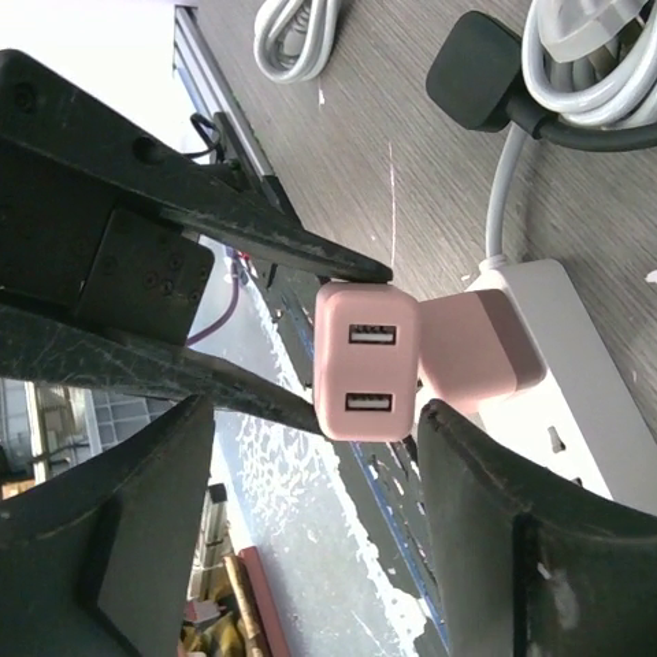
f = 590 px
The straight-line distance between the gripper tips and the white power strip seen at [571, 423] is 11 centimetres.
With respect to the fingers, the black plug seen at [478, 92] is located on the right.
Projected onto the approach axis, the distance from the fingertips to the black plug seen at [478, 92] comes to 12 centimetres.
